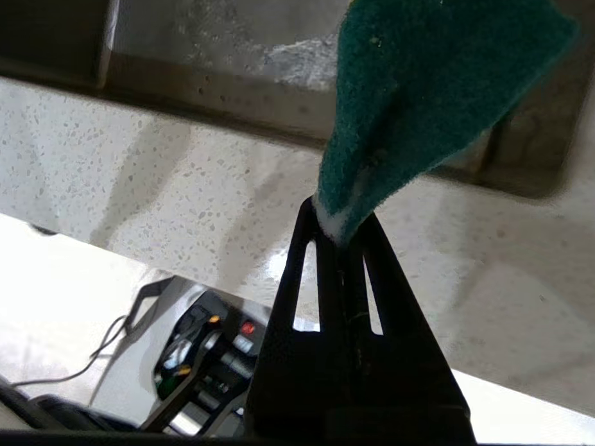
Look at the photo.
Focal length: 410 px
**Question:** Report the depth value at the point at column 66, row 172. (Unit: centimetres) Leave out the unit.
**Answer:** 29.1

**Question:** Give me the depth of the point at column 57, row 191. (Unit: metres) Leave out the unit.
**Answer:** 0.294

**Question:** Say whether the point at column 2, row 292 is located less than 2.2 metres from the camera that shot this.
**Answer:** yep

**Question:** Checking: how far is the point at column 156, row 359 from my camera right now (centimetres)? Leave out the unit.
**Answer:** 101.2

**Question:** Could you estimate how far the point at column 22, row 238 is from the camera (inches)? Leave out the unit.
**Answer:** 55.3

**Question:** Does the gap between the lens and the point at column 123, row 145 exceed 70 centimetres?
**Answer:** nope

